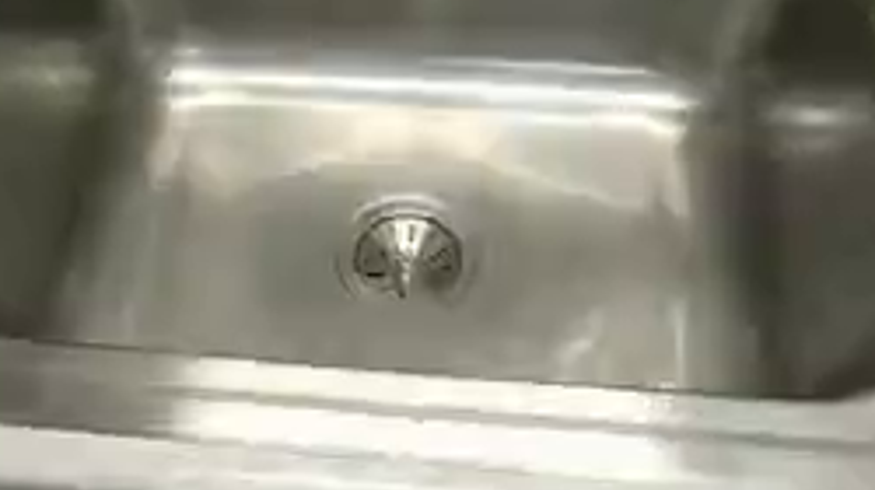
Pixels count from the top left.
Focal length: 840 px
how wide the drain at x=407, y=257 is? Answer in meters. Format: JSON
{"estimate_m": 0.093}
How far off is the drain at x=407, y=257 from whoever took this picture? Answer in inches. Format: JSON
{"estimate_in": 26.5}
